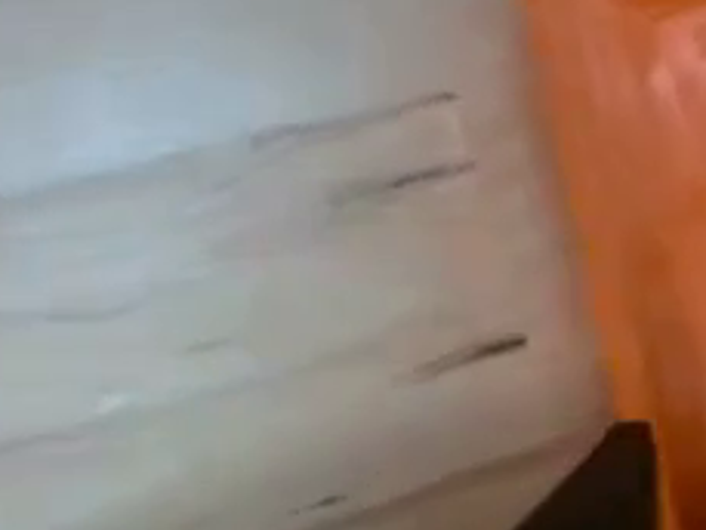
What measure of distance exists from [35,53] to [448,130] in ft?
0.191

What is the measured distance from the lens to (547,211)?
0.501 feet

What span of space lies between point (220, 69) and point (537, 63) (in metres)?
0.047

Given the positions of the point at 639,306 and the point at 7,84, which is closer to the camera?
the point at 639,306

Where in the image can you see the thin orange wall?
(627, 192)

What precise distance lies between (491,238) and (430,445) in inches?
1.28

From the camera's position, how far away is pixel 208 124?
154 millimetres

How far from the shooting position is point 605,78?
10.6 centimetres

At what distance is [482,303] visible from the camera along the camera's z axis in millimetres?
152

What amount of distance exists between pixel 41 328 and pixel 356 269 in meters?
0.043

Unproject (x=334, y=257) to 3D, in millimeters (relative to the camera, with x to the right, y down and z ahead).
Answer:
(-2, -1, 152)

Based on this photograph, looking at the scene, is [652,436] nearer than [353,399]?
Yes

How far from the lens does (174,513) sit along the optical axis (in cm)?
14.9

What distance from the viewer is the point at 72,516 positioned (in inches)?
5.89

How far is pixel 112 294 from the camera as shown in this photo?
0.152m

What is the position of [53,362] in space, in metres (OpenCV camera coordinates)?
(-0.040, 0.014, 0.151)

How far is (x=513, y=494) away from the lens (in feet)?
0.489
